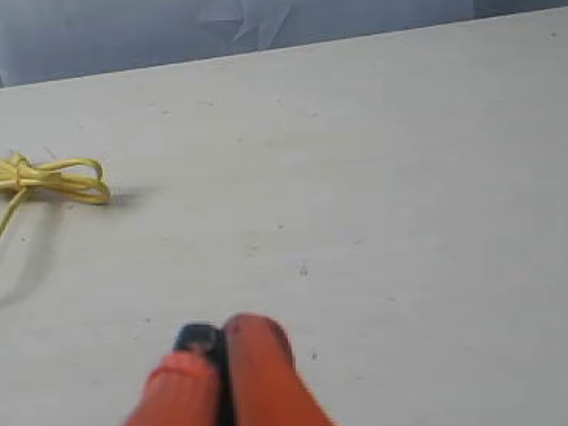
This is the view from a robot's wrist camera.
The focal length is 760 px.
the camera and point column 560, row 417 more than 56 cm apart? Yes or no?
no
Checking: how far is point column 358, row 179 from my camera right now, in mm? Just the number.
503
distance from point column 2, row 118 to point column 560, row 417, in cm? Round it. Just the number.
48
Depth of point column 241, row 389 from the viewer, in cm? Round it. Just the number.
9
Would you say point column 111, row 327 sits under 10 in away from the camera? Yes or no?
no
